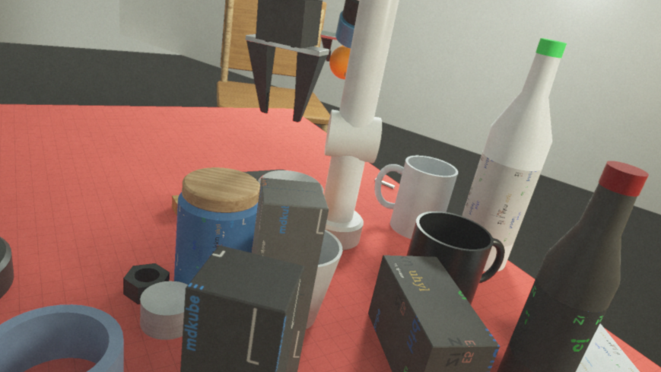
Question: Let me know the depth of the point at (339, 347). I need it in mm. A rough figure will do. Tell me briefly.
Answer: Depth: 471 mm.

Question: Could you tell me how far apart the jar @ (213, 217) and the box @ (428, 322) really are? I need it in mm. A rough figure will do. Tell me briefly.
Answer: ~211 mm

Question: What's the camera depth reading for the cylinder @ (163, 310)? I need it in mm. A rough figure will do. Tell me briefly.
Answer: Its depth is about 434 mm.

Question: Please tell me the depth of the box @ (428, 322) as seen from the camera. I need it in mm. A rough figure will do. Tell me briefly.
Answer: It's roughly 406 mm from the lens.

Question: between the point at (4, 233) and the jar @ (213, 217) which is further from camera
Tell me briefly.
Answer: Looks like the point at (4, 233).

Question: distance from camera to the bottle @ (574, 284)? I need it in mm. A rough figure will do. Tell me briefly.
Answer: Around 389 mm.

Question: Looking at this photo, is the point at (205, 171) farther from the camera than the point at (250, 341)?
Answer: yes

